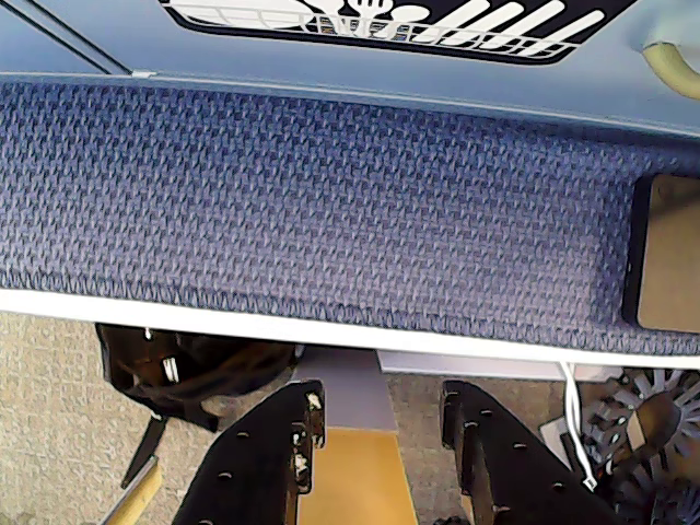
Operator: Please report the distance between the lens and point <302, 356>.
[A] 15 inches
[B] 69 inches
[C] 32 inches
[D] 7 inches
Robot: A
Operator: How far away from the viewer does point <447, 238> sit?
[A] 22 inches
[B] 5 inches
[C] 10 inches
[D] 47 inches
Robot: C
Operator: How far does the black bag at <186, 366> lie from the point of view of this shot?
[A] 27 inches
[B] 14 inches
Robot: B
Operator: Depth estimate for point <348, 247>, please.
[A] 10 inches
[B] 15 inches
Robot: A
